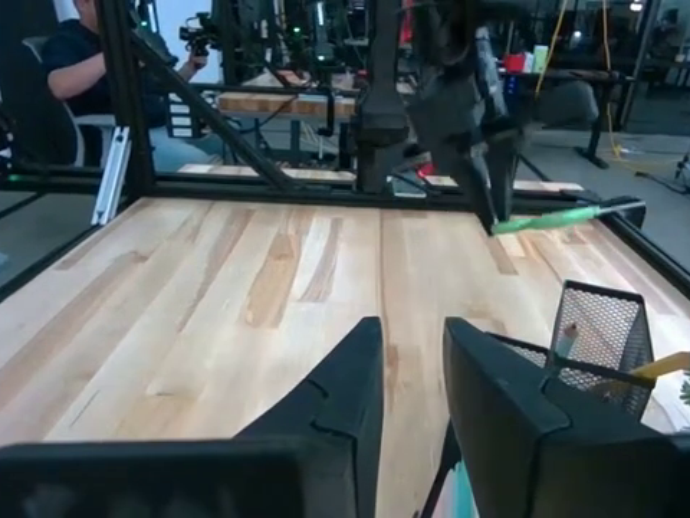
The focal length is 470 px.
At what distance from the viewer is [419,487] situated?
11.55 inches

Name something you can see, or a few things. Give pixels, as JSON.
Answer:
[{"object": "yellow pencil", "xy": [661, 366]}, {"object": "person", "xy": [79, 65]}]

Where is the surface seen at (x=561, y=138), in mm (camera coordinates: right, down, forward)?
(2173, -1205, 4541)

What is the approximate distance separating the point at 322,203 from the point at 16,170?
0.49 meters

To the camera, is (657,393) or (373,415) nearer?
(373,415)

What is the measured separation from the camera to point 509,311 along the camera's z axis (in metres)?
0.47

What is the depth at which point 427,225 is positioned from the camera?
2.219ft

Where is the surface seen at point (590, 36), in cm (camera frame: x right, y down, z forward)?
(214.3, -194.2, 391.8)

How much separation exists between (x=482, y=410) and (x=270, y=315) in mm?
394

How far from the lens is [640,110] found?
13.574 ft

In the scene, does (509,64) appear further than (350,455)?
Yes

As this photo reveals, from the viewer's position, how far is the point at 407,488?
29.2cm

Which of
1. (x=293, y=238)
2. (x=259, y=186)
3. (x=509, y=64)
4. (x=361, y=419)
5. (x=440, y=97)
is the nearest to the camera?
(x=361, y=419)

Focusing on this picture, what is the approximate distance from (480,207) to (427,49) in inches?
5.20

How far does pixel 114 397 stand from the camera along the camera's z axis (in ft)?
1.19

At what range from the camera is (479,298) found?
497mm

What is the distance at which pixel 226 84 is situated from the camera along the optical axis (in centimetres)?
187.4

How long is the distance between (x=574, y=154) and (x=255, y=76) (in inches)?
131.54
